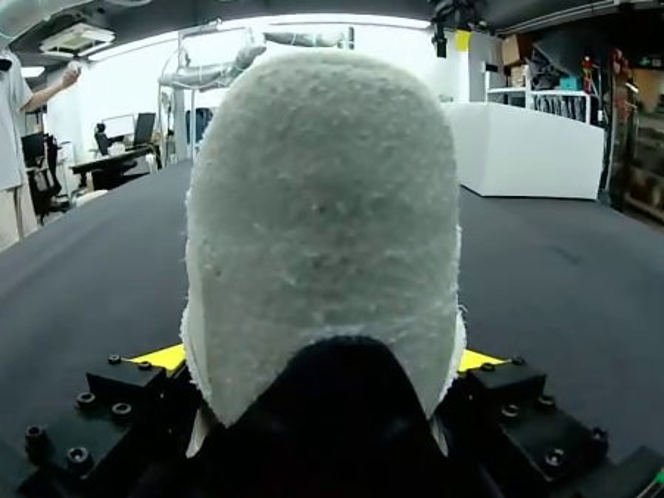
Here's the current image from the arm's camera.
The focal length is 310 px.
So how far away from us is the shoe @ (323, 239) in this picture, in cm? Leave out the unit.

6.2

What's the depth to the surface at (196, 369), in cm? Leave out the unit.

7.0

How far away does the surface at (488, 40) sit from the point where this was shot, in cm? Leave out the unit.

372.5

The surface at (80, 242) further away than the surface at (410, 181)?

yes

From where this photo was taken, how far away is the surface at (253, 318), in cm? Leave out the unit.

6.4

